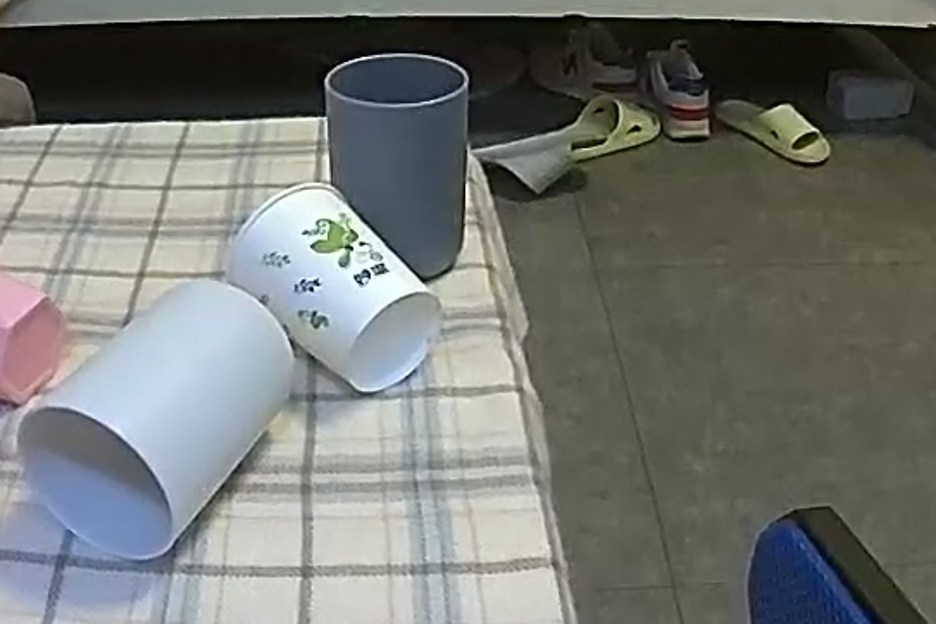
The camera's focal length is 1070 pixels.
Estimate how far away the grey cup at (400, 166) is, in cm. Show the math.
Physical size ≈ 6.8 cm
Opposite edges: (328, 166), (466, 166)
Size in pixels = 466 − 328 = 138 px
Distance = focal length × physical size / size in pixels = 1070 × 6.8 / 138 = 52.7 cm
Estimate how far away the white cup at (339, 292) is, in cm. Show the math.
Physical size ≈ 10.2 cm
Opposite edges: (257, 209), (416, 369)
Size in pixels = √((416 − 257)² + (369 − 209)²) = 226 px
Distance = focal length × physical size / size in pixels = 1070 × 10.2 / 226 = 48.3 cm
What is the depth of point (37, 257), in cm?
58.6
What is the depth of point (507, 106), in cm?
195.9
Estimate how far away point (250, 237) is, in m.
0.481
